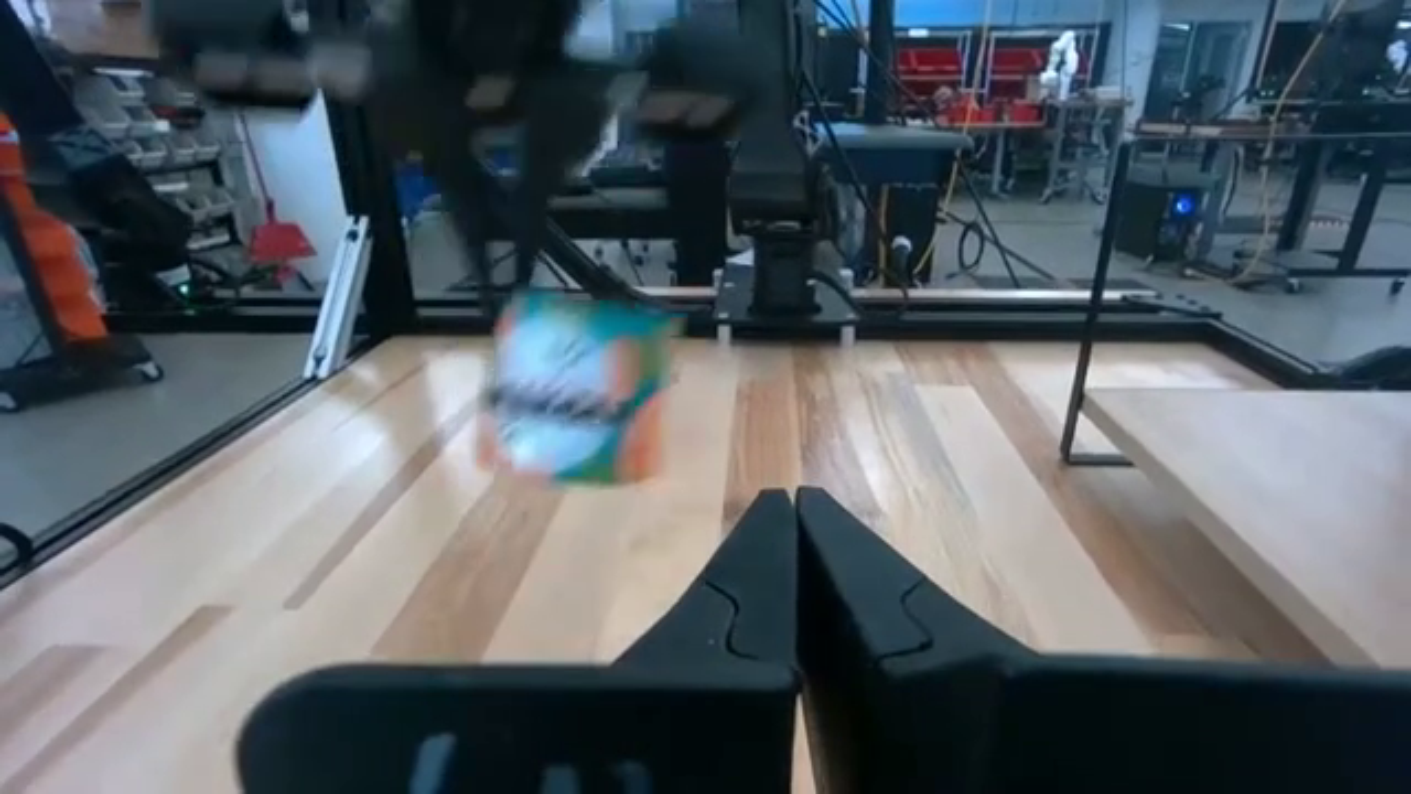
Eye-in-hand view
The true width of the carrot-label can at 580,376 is 5.7 cm.
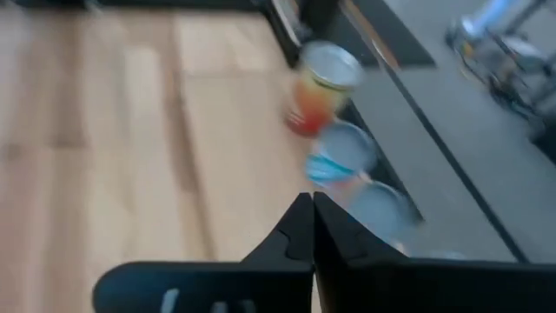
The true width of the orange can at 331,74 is 6.6 cm.
